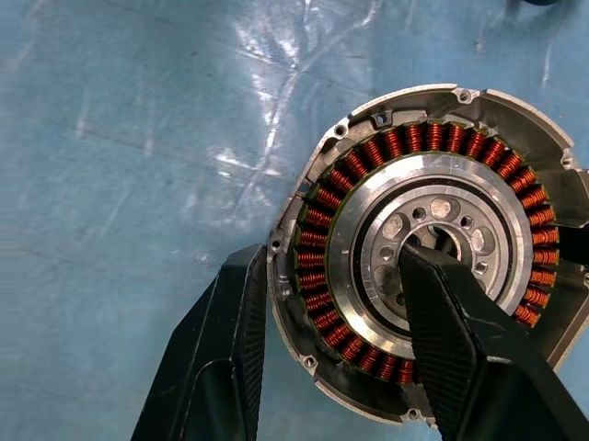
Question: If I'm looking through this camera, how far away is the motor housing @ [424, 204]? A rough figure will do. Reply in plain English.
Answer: The depth at the motor housing @ [424, 204] is 10 centimetres.

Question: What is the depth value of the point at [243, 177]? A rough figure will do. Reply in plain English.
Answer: The distance from the camera to the point at [243, 177] is 13 centimetres.

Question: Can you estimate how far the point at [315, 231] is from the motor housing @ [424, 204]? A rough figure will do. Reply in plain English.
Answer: A straight line from the motor housing @ [424, 204] to the point at [315, 231] would be 3 centimetres long.

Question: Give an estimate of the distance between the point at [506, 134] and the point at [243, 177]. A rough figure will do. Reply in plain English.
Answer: The 3D distance between the point at [506, 134] and the point at [243, 177] comes to 8 centimetres.

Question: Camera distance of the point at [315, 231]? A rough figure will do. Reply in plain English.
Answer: The distance between the lens and the point at [315, 231] is 11 centimetres.

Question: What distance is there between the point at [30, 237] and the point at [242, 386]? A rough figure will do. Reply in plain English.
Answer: From the point at [30, 237] to the point at [242, 386] it is 9 centimetres.

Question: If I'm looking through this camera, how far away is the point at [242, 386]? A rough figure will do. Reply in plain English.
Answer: Relative to the camera, the point at [242, 386] sits at a depth of 6 centimetres.

